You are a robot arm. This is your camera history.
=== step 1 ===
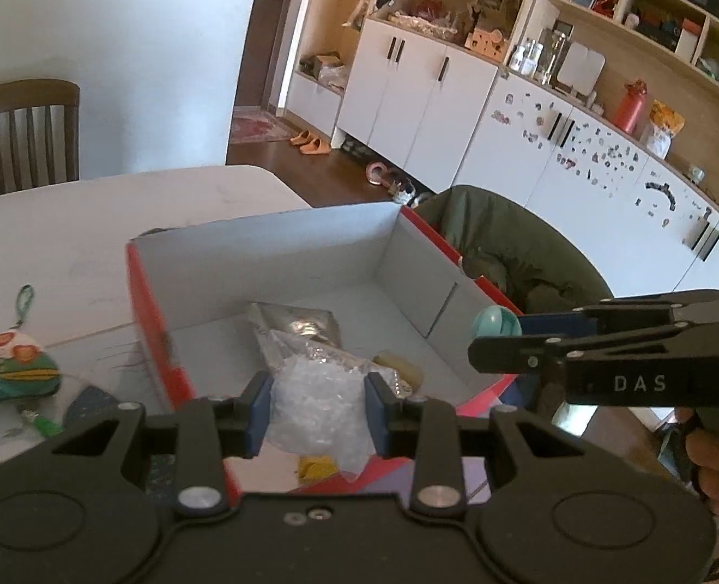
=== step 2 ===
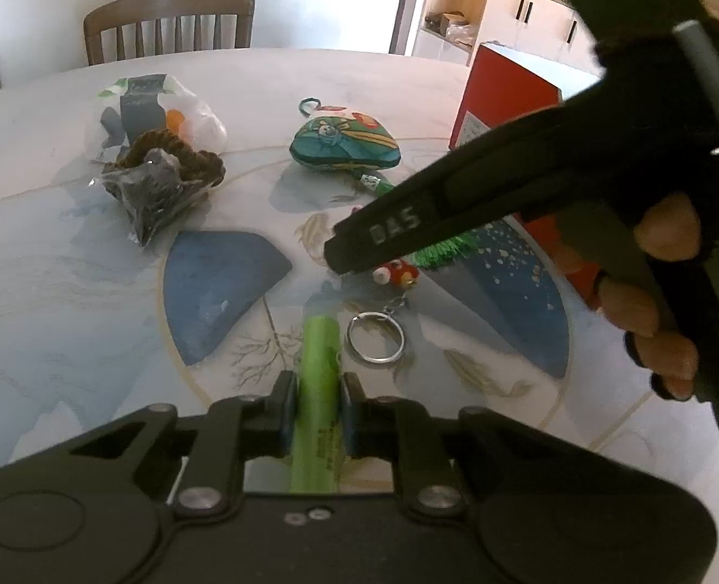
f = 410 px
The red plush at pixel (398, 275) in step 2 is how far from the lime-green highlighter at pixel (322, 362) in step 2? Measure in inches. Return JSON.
{"result_in": 3.1}

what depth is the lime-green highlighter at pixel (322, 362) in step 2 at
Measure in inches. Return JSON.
{"result_in": 5.8}

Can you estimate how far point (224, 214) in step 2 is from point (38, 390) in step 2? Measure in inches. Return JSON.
{"result_in": 6.0}

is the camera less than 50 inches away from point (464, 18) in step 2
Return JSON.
{"result": false}

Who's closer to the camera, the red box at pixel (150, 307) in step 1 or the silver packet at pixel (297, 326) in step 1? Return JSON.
{"result": "red box"}

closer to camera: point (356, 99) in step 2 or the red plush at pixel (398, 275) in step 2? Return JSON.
{"result": "red plush at pixel (398, 275) in step 2"}

